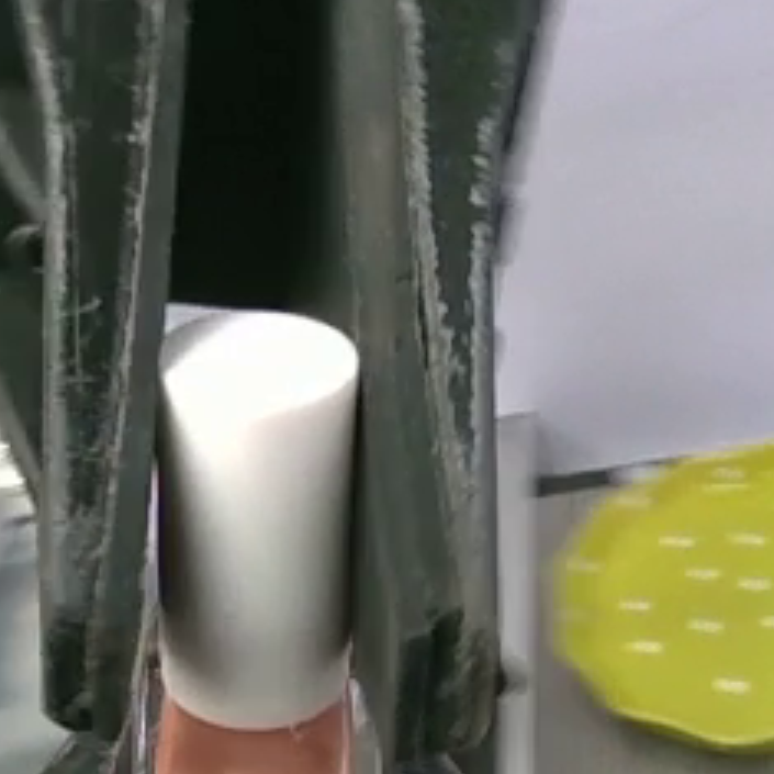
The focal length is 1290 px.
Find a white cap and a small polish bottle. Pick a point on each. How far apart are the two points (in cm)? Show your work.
White cap: pixel (258, 419), depth ≈ 9.5 cm
Small polish bottle: pixel (258, 749), depth ≈ 10.5 cm
Offset across the image ≈ 2.6 cm
Depth offset = 10.5 − 9.5 = 1.0 cm
Distance = √(offset across the image² + depth offset²) = √(2.6² + 1.0²) = 2.8 cm
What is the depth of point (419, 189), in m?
0.104
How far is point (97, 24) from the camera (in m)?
0.102
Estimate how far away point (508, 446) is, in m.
0.769
